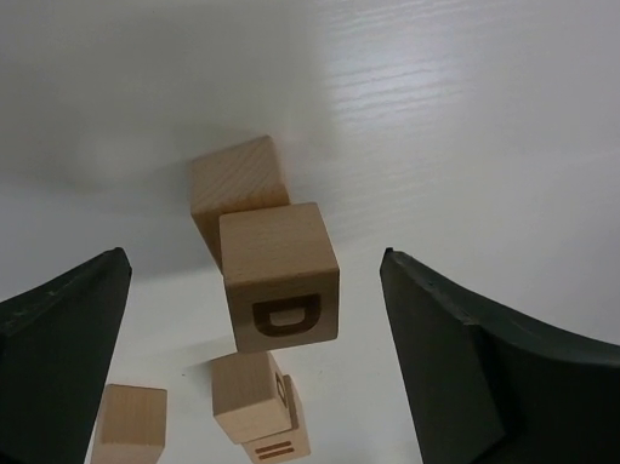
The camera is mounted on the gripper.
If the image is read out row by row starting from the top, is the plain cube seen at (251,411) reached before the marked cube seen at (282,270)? No
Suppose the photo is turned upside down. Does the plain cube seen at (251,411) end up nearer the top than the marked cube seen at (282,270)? Yes
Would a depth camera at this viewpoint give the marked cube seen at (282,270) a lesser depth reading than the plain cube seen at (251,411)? Yes
